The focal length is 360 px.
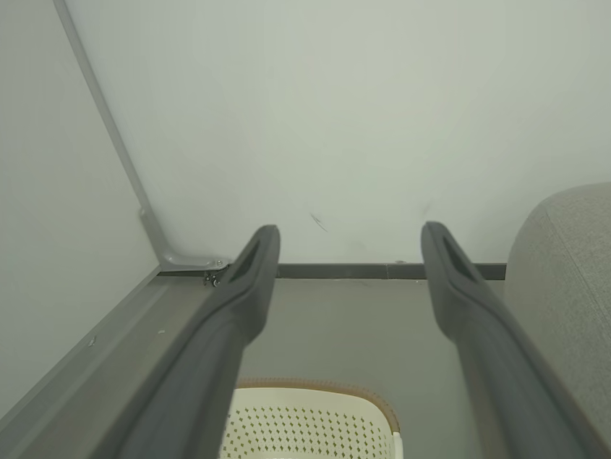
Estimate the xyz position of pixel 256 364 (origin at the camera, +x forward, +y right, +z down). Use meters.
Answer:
(0.782, -0.104, 0.289)

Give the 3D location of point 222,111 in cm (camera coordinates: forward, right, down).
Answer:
(83.8, -19.2, -27.3)

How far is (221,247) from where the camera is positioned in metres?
1.058

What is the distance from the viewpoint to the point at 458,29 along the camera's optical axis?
60.5cm

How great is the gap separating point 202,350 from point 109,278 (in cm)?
97.2

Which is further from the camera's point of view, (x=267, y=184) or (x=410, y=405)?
(x=267, y=184)

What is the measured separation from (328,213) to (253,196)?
0.661ft

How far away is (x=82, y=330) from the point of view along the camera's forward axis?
2.792 feet

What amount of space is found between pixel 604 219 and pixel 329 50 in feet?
1.800

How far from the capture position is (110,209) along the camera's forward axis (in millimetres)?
934

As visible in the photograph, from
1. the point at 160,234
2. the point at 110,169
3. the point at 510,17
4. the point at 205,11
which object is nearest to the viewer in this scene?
the point at 510,17

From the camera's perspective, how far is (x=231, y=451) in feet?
1.856

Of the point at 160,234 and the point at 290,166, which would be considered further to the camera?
the point at 160,234

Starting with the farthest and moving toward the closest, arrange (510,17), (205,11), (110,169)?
1. (110,169)
2. (205,11)
3. (510,17)

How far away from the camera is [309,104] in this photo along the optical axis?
76.3cm

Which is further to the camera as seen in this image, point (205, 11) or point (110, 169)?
point (110, 169)

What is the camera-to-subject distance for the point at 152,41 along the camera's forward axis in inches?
31.63

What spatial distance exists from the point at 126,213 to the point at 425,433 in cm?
86.8

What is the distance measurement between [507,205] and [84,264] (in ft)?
3.159

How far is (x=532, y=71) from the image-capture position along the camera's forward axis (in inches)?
23.57

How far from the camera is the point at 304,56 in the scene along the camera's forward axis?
0.717m

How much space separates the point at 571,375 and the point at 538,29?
22.10 inches

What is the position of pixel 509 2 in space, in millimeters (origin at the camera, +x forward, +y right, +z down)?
(560, 340, -380)
